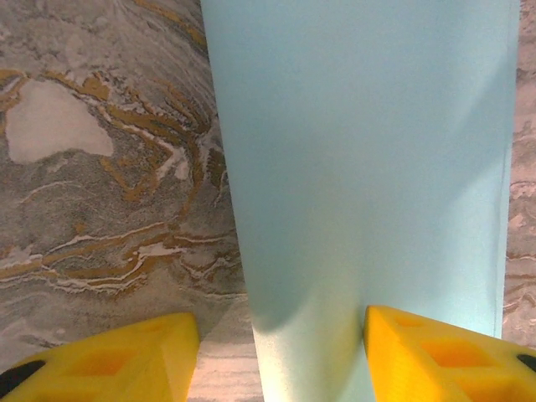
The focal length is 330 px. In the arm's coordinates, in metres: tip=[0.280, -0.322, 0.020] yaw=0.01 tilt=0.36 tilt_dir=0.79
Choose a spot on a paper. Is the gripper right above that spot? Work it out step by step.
Paper: at (360, 167)
Spot straight below the gripper: (274, 320)
Offset right in the image: about 0.024 m
Offset up in the image: about 0.044 m
Image right, in the arm's axes = (cos(yaw), sin(yaw)) = (cos(0.01), sin(0.01)) = (1.000, 0.010)
Image up, in the arm's axes = (-sin(yaw), cos(yaw)) = (-0.010, 1.000)
Move = offset right * image right + offset up * image up = 0.024 * (1.000, 0.010) + 0.044 * (-0.010, 1.000) = (0.024, 0.044) m
Goal = tip + move = (0.280, -0.322) + (0.024, 0.044) = (0.304, -0.278) m
Distance to move = sqrt(0.024^2 + 0.044^2) = 0.050 m
Lined up (within 0.02 m)? 0.050 >= 0.02, so no
